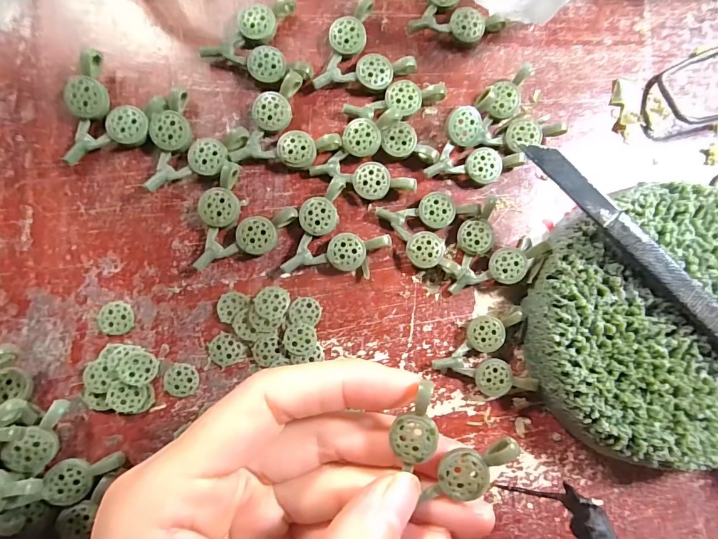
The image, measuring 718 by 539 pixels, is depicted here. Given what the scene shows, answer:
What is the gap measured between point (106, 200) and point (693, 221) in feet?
0.697

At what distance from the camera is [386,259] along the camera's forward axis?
0.152 meters

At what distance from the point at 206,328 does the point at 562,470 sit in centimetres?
14.7

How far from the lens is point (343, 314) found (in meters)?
0.149

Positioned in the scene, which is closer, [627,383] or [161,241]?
[627,383]

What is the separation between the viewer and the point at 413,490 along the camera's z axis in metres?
0.102

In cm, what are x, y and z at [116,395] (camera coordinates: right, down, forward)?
(-8.3, 4.4, 14.0)

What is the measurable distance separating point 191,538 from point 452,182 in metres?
0.140

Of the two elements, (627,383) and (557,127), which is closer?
(627,383)

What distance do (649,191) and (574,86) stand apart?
57 mm

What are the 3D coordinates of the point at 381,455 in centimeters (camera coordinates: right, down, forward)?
(0.7, 5.5, 11.2)

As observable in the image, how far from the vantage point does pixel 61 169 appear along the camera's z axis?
0.152 metres

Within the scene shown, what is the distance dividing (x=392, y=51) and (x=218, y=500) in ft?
0.540

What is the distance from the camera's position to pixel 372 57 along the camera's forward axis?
0.155m

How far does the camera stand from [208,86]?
15.8 centimetres

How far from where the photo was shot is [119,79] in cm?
15.7

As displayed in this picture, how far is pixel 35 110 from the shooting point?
0.509 feet

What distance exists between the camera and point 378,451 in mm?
113

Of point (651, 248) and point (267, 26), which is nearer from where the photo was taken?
point (651, 248)

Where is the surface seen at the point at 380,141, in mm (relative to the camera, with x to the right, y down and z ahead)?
(9, -47, 150)

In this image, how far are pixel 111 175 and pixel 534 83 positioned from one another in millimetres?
168
